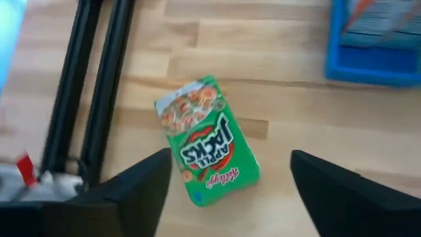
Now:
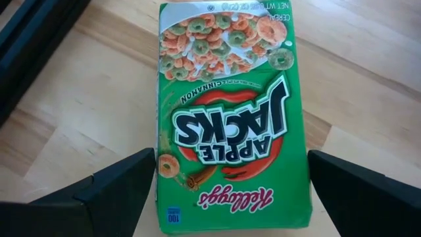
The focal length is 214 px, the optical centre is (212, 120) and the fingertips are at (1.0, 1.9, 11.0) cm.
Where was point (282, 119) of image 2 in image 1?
[229, 133]
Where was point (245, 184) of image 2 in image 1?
[223, 170]
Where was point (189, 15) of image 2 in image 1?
[169, 102]
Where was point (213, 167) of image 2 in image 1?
[207, 168]
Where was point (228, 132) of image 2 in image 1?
[207, 149]
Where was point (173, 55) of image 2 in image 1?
[169, 124]
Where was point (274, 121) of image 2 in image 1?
[226, 136]
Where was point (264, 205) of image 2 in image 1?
[236, 175]
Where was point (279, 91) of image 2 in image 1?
[223, 121]
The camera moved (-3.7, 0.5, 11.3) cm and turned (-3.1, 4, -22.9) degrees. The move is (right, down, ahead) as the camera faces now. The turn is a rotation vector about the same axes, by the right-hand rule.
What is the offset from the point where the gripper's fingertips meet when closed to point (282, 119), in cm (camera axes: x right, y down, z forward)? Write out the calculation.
In image 1: (229, 133)
Lens distortion: small
Without the rotation = (229, 133) rotated by (3.1, -4, 22.9) degrees = (210, 124)
Parallax in x = 210 − 282 = -72 px
Pixels from centre = 210 − 212 = -2 px
Depth = (focal length × move right − pixels from centre × move ahead) ÷ parallax = (214 × (-3.7) − (-2) × 11.3) ÷ (-72) = (-791.8 − (-22.6)) ÷ (-72) = -769.2 ÷ (-72) = 10.7 cm
Right of the camera = (x − centre x) × depth ÷ focal length = (282 − 212) × 10.7 ÷ 214 = 3.5 cm
Down from the camera = (y − centre y) × depth ÷ focal length = (119 − 120) × 10.7 ÷ 214 = 0.0 cm
From the fingertips = (right, down, depth) − fingertips = (3.5, 0.0, 10.7) − (1.0, 1.9, 11.0) = (2.5, -1.9, -0.3) cm
Between the fingers? no
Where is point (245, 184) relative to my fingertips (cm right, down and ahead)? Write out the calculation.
In image 1: (223, 170)
Lens distortion: small
Without the rotation = (223, 170) rotated by (3.1, -4, 22.9) degrees = (191, 156)
Parallax in x = 191 − 245 = -54 px
Pixels from centre = 191 − 212 = -21 px
Depth = (focal length × move right − pixels from centre × move ahead) ÷ parallax = (214 × (-3.7) − (-21) × 11.3) ÷ (-54) = (-791.8 − (-237.3)) ÷ (-54) = -554.5 ÷ (-54) = 10.3 cm
Right of the camera = (x − centre x) × depth ÷ focal length = (245 − 212) × 10.3 ÷ 214 = 1.6 cm
Down from the camera = (y − centre y) × depth ÷ focal length = (184 − 120) × 10.3 ÷ 214 = 3.1 cm
From the fingertips = (right, down, depth) − fingertips = (1.6, 3.1, 10.3) − (1.0, 1.9, 11.0) = (0.6, 1.2, -0.7) cm
Between the fingers? yes
